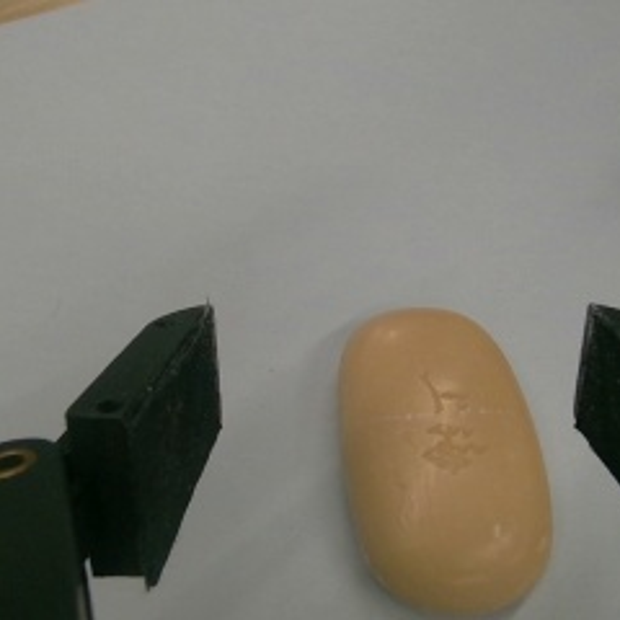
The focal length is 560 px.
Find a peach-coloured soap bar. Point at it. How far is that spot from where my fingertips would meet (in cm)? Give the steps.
Where the fingertips would meet: pixel (386, 347), depth ≈ 11.4 cm
Peach-coloured soap bar: pixel (443, 461), depth ≈ 15.1 cm
Ahead = object depth - fingertip depth = 15.1 - 11.4 = 3.7 cm
Right of the fingertips ≈ 1.8 cm
Down from the fingertips ≈ 3.3 cm
Distance = √(ahead² + right² + down²) = √(3.7² + 1.8² + 3.3²) = 5.3 cm
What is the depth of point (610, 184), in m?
0.256
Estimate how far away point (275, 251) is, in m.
0.220
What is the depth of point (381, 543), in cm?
14.3
